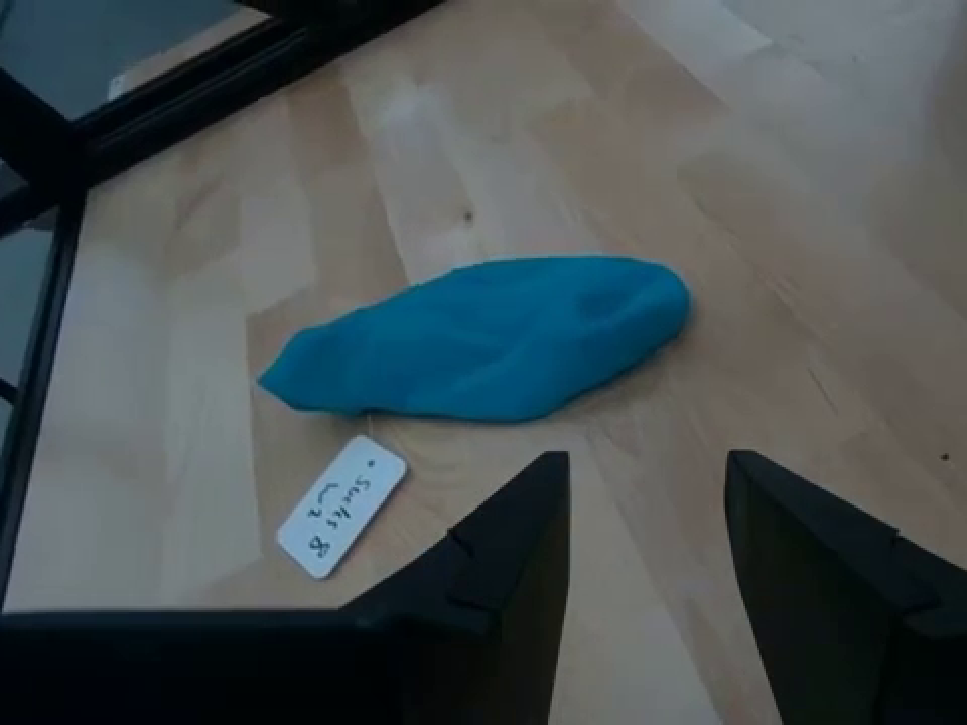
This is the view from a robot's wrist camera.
- If a hook dragged the small white handwritten paper tag at (335, 510) horizontally until it lined up with the picture's centre, would it move right or left?
= right
- From a fixed spot the same distance from both, which of the small white handwritten paper tag at (335, 510) or the teal fabric garment at (480, 349) would need more zoom to fill the frame?
= the small white handwritten paper tag
- Which of the small white handwritten paper tag at (335, 510) or the teal fabric garment at (480, 349) would need the larger backdrop to be photographed in full?
= the teal fabric garment
- Should a rope on the small white handwritten paper tag at (335, 510) be pulled leftwards to centre it in the frame?
= no
